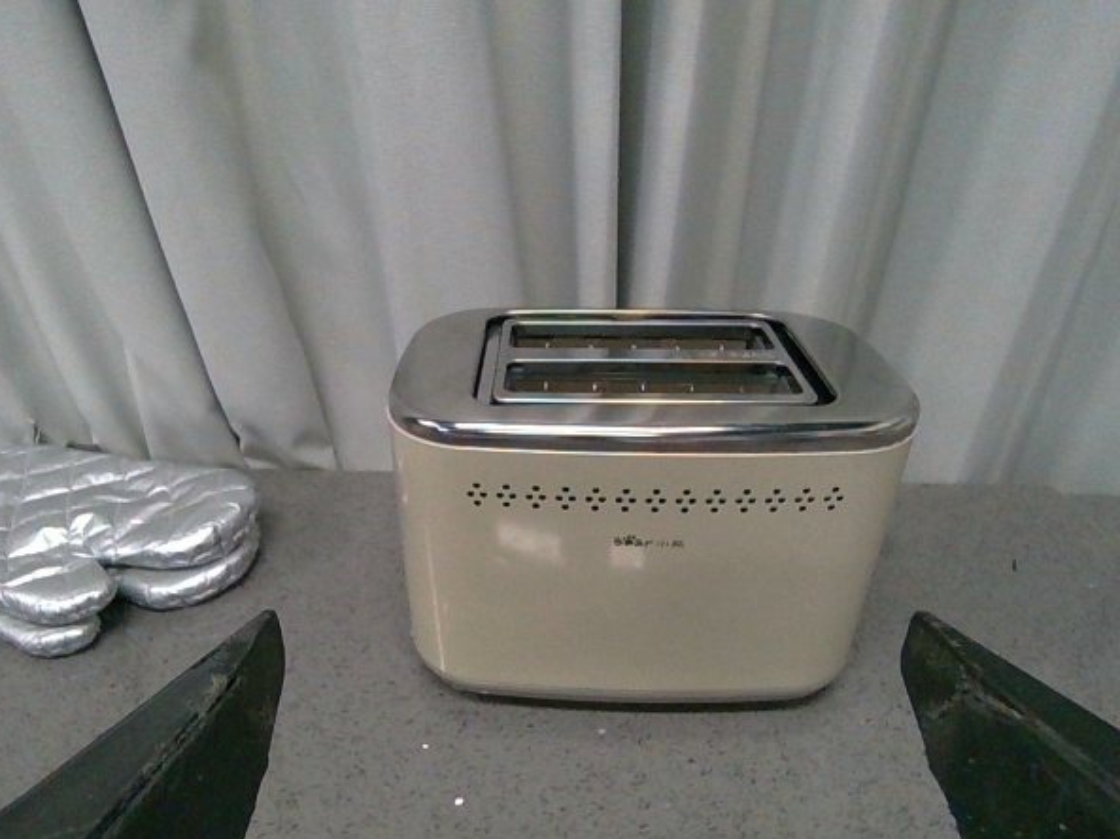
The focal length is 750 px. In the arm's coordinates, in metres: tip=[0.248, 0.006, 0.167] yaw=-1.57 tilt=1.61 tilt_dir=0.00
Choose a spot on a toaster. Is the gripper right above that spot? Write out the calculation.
Toaster: at (648, 547)
Where the gripper would land: below the image
Offset right in the image: about 0.049 m
Offset up in the image: about 0.213 m
Image right, in the arm's axes = (cos(yaw), sin(yaw)) = (cos(-1.57), sin(-1.57)) = (0.001, -1.000)
Image up, in the arm's axes = (-sin(yaw), cos(yaw)) = (1.000, 0.001)
Move = offset right * image right + offset up * image up = 0.049 * (0.001, -1.000) + 0.213 * (1.000, 0.001) = (0.213, -0.049) m
New position = tip + move = (0.248, 0.006) + (0.213, -0.049) = (0.461, -0.043) m
Length of the move = sqrt(0.213^2 + (-0.049)^2) = 0.219 m
Lined up (within 0.02 m)? 0.219 >= 0.02, so no
